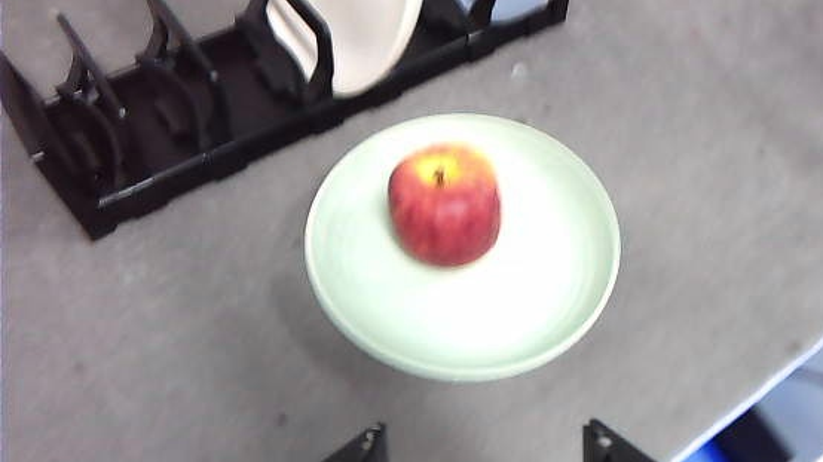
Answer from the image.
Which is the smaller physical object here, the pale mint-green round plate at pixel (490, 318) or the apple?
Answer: the apple
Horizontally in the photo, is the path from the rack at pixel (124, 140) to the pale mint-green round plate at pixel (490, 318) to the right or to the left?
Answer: right
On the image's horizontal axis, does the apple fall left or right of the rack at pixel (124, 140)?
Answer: right
